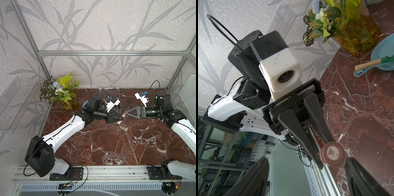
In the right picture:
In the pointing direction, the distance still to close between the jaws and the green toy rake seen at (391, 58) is 33.8 centimetres.
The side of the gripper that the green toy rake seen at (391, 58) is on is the right.
